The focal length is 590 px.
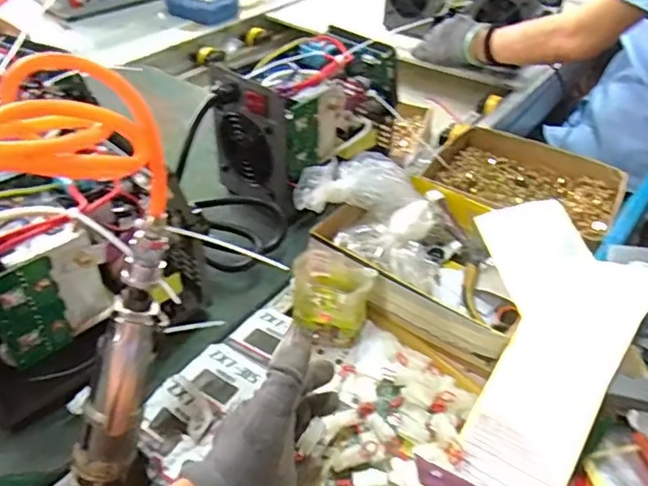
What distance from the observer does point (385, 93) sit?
0.747 m

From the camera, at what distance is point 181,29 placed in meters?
1.264

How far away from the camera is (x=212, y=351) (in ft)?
1.767

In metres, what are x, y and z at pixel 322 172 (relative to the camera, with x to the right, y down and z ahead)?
(-0.002, -0.070, 0.583)

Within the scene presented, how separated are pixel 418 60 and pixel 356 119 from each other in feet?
1.485

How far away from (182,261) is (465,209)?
0.313 m

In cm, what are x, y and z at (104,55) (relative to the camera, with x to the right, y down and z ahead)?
(-47.8, -40.9, 127.9)

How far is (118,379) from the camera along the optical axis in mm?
384

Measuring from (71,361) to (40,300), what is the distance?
69mm

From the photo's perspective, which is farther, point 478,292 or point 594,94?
point 594,94

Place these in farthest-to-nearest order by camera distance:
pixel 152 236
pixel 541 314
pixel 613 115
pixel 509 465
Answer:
pixel 613 115, pixel 541 314, pixel 509 465, pixel 152 236

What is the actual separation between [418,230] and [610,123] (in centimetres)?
62.3

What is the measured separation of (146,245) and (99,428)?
0.438 ft

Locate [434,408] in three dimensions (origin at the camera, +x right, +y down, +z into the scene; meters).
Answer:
(0.090, 0.135, 0.480)

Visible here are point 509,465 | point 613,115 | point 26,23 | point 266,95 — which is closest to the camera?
point 509,465

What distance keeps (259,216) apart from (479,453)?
0.386 meters

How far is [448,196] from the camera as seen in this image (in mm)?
658

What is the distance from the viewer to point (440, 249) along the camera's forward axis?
24.61 inches

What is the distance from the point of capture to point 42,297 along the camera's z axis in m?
0.447

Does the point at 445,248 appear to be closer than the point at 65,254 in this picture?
No

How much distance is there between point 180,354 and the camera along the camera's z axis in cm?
54.1

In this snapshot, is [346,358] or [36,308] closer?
[36,308]

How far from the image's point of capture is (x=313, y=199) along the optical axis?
1.932 feet
